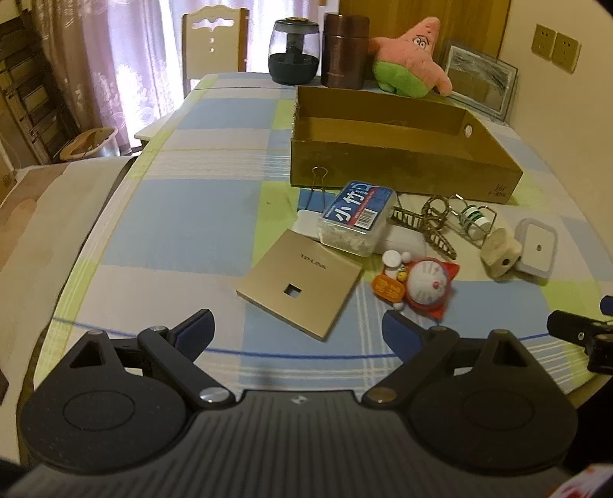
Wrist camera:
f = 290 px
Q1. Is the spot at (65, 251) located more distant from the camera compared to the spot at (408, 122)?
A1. Yes

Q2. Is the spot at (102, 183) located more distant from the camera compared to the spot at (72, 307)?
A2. Yes

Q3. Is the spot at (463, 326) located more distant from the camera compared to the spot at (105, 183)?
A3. No

